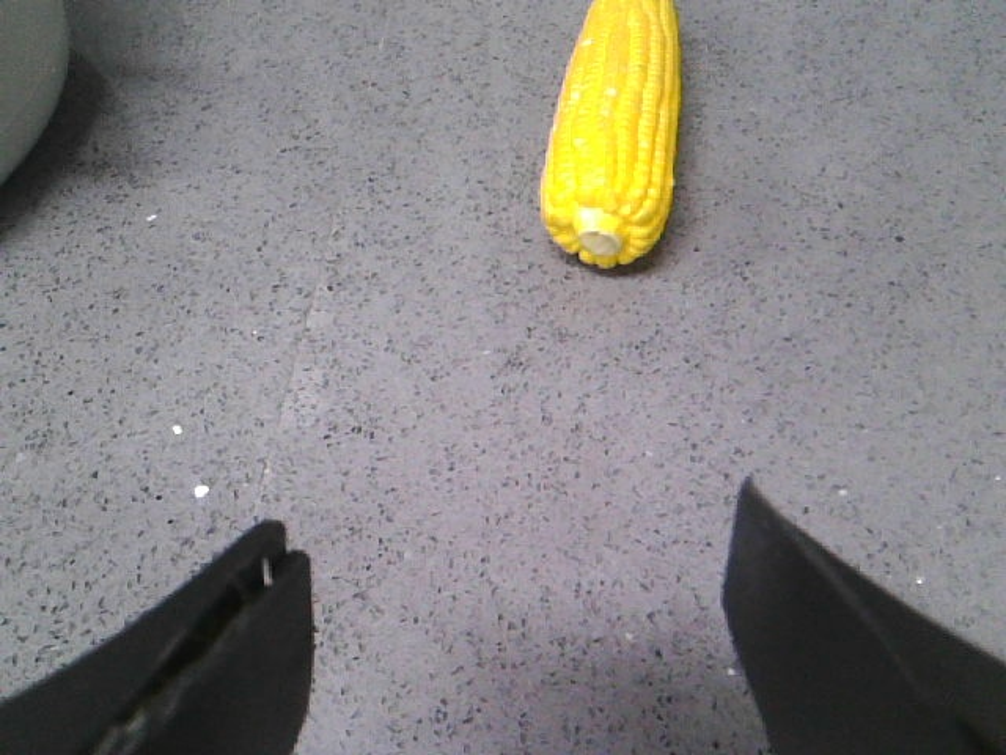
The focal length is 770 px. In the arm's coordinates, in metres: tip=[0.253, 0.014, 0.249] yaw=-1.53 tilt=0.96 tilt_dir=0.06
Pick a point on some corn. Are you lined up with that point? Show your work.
Corn: at (613, 142)
Going straight down, the gripper lands at: (534, 730)
Offset right in the picture: about 0.038 m
Offset up in the picture: about 0.192 m
Picture right, in the arm's axes = (cos(yaw), sin(yaw)) = (cos(-1.53), sin(-1.53)) = (0.041, -0.999)
Picture up, in the arm's axes = (-sin(yaw), cos(yaw)) = (0.999, 0.041)
Move = offset right * picture right + offset up * picture up = 0.038 * (0.041, -0.999) + 0.192 * (0.999, 0.041) = (0.193, -0.030) m
Target = tip + move = (0.253, 0.014) + (0.193, -0.030) = (0.446, -0.016) m
Length of the move = sqrt(0.193^2 + (-0.030)^2) = 0.195 m
Lined up (within 0.02 m)? 0.195 >= 0.02, so no
